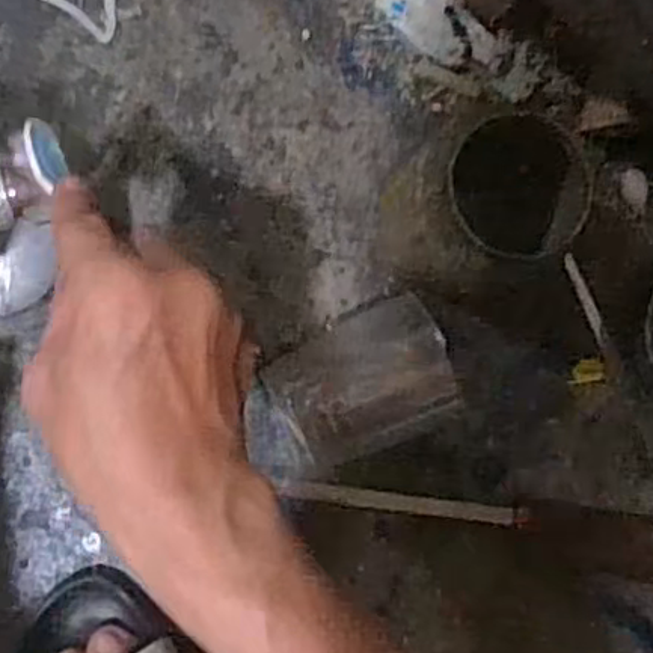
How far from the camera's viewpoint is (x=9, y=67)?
55.5cm

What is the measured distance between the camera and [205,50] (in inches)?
22.71

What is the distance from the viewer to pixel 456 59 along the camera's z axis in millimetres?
599

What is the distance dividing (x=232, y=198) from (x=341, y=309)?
0.329ft

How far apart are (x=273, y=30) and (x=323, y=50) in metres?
0.04

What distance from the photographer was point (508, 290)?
59.0 cm

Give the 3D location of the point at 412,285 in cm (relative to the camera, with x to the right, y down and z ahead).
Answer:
(5.6, -2.7, 58.7)

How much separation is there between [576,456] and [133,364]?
15.69 inches

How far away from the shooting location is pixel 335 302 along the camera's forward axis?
0.58 meters

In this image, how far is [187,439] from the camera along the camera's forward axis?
11.70 inches

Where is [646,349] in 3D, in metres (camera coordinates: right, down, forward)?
(0.208, 0.014, 0.596)

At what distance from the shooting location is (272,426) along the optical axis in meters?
0.56

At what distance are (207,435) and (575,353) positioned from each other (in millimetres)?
369

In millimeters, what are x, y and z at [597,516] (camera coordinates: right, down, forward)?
(181, 127, 612)

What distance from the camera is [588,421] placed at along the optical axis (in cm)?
61.3

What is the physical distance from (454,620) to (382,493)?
96 mm

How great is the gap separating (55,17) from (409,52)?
0.23 m

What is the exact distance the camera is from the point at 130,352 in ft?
0.97
